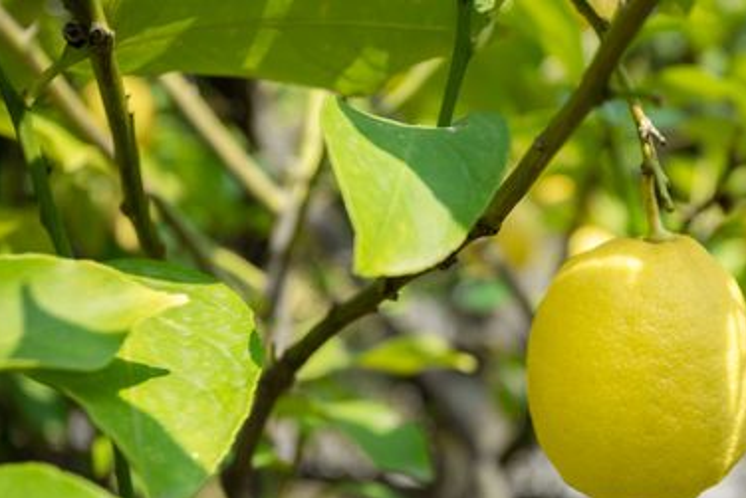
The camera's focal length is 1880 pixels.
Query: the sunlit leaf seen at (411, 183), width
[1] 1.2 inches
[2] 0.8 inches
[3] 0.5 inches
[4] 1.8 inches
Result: [4] 1.8 inches
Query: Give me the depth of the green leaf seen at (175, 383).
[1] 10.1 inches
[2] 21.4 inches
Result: [2] 21.4 inches
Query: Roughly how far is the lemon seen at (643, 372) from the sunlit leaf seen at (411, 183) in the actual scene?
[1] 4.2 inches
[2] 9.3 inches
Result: [1] 4.2 inches
